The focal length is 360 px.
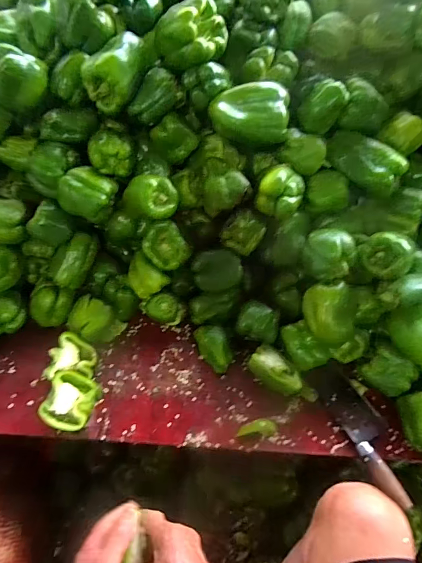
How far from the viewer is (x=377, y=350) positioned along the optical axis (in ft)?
1.946

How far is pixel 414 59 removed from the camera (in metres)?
0.609

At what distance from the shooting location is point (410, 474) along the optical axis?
2.273 ft

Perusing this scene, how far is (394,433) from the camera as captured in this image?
58.3cm

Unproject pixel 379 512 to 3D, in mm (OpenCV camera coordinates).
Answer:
(196, 272, 437)

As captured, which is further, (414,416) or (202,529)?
(202,529)

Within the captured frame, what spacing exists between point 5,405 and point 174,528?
1.054 feet

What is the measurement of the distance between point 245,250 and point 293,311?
0.132 m

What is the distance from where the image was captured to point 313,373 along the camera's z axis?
60.7cm

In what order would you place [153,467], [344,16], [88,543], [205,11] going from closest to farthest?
[88,543] → [205,11] → [344,16] → [153,467]

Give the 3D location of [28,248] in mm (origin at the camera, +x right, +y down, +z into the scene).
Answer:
(-310, -55, 591)

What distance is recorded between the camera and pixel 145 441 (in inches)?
21.04

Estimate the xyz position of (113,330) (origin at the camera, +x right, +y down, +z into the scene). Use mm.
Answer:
(-173, 87, 626)

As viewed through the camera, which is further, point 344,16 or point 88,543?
point 344,16

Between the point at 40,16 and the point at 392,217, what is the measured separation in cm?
64.9

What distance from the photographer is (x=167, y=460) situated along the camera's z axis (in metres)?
0.676

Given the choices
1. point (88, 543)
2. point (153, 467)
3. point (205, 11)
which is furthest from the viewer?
point (153, 467)

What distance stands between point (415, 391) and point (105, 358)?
19.65 inches

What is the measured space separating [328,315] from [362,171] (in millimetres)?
241

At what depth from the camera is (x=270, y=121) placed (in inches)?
21.81

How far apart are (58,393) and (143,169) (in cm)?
38.1

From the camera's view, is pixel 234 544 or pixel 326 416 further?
pixel 234 544

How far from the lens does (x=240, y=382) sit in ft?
1.984
